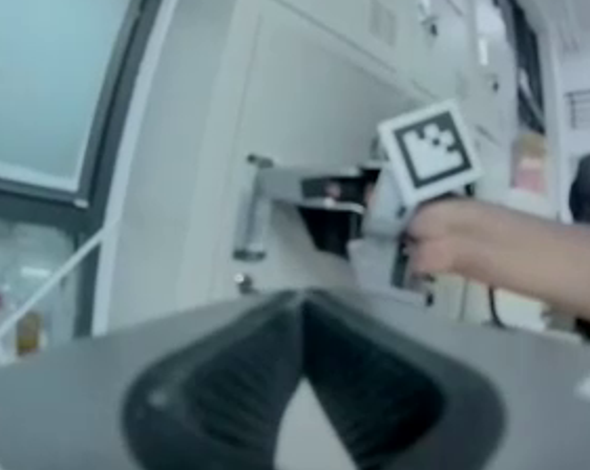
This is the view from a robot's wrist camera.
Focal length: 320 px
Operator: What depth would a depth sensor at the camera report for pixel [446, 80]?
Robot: Looks like 51.3 cm.
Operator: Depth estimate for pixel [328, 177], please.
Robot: Roughly 26.6 cm from the viewpoint.
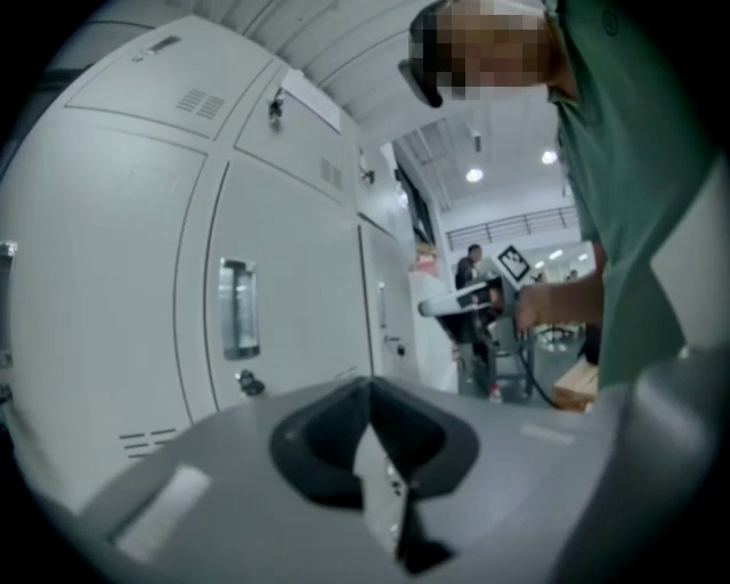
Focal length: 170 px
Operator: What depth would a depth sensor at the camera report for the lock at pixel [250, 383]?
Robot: Looks like 18.7 cm.
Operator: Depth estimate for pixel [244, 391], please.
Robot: Roughly 17.8 cm from the viewpoint.
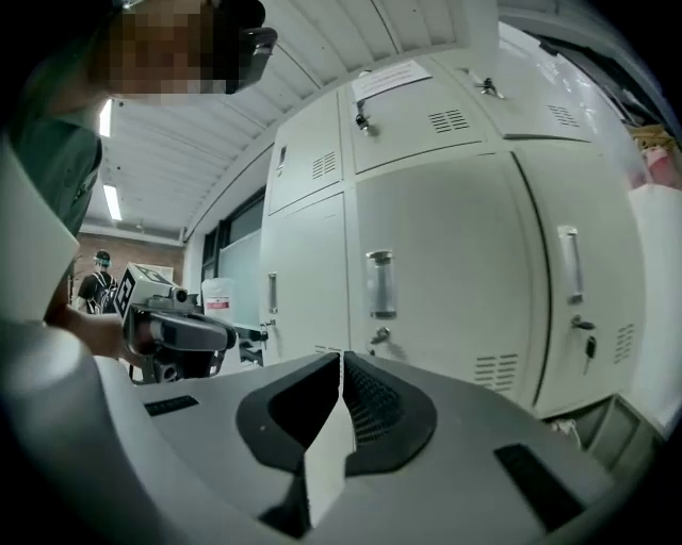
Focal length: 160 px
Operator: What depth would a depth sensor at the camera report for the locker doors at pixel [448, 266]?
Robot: Looks like 20.3 cm.
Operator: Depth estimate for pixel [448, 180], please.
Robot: Roughly 20.5 cm from the viewpoint.
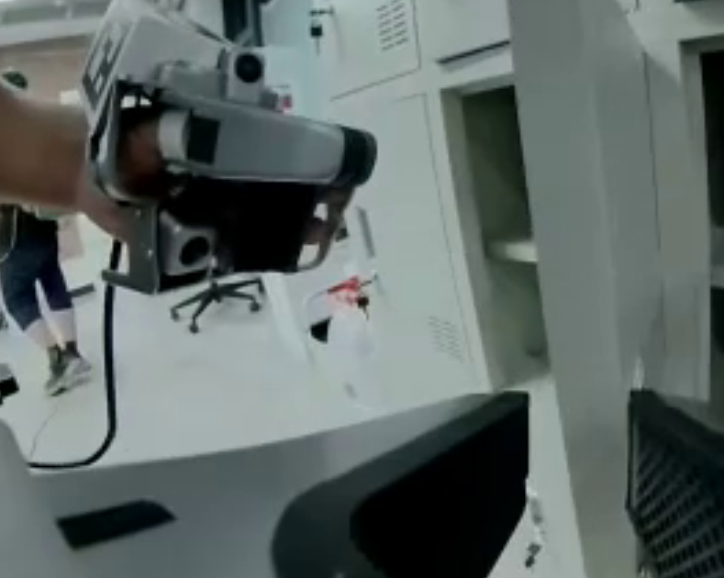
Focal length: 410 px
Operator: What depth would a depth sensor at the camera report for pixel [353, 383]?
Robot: Looks like 124.7 cm.
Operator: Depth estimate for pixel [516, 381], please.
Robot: Roughly 58.0 cm from the viewpoint.
